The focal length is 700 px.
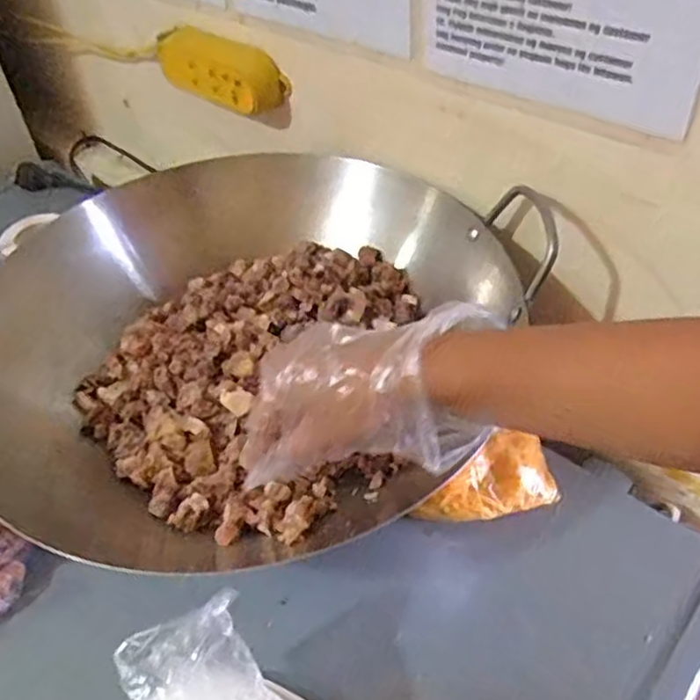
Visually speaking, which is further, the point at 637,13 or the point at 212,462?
the point at 212,462

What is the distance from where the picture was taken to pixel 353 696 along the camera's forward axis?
0.462m

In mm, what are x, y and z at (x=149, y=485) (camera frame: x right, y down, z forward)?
(-151, 102, 526)

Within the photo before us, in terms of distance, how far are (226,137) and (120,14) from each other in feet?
0.621

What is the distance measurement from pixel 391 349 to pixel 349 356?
0.084 feet

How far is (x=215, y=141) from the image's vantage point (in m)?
0.874

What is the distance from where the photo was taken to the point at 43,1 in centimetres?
92.2

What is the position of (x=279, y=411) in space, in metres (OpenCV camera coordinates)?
(-0.043, 0.038, 0.430)

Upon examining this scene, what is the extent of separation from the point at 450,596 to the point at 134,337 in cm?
33.0

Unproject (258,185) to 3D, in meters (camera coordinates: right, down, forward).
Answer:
(-0.087, -0.158, 0.670)

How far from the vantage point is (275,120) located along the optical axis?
28.91 inches

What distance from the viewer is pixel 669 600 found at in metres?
0.478

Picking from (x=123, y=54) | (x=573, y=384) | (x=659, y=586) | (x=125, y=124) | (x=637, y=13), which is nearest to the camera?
(x=573, y=384)

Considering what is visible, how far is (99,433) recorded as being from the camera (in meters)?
0.570

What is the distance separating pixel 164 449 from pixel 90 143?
2.248 feet

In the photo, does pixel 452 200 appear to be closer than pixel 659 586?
No

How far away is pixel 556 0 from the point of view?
1.522 feet

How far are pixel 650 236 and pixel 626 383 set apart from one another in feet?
0.698

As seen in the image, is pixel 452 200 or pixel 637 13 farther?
pixel 452 200

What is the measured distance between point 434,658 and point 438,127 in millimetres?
422

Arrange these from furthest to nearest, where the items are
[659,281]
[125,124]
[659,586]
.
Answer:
[125,124] → [659,281] → [659,586]

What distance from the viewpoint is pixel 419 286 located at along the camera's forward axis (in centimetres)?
63.7

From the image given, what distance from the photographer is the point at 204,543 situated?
1.604 ft
